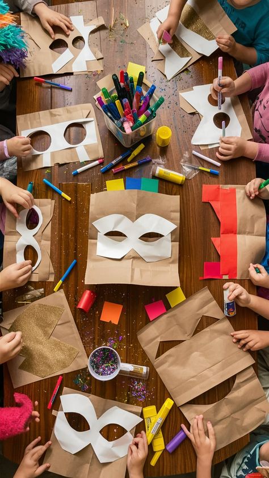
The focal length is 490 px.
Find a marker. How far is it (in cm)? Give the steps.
Position in the image: (219, 80)
Opposite edges: (219, 109), (220, 56)
Span in pixels = sqrt((220 - 219)**2 + (109 - 56)**2) = 53 px
Actual span ~ 14.5 cm
Distance from the camera = focal length * actual span / span in pixels = 490 * 14.5 / 53 = 134.1 cm
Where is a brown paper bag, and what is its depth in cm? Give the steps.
Position in the image: (195, 351)
Opposite edges: (178, 304), (207, 389)
Span in pixels = sqrt((207 - 178)**2 + (389 - 304)**2) = 90 px
Actual span ~ 23.8 cm
Distance from the camera = focal length * actual span / span in pixels = 490 * 23.8 / 90 = 129.6 cm
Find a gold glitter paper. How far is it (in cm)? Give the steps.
Position in the image: (41, 341)
Opposite edges: (32, 305), (51, 373)
Span in pixels = sqrt((51 - 32)**2 + (373 - 305)**2) = 71 px
Actual span ~ 19.0 cm
Distance from the camera = focal length * actual span / span in pixels = 490 * 19.0 / 71 = 131.1 cm
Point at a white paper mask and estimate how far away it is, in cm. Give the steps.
Position in the image: (96, 426)
Opposite edges: (57, 417), (131, 441)
Span in pixels = sqrt((131 - 57)**2 + (441 - 417)**2) = 78 px
Actual span ~ 20.3 cm
Distance from the camera = focal length * actual span / span in pixels = 490 * 20.3 / 78 = 127.5 cm
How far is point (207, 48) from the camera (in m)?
1.374
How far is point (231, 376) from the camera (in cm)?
128.2
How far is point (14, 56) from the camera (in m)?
1.338
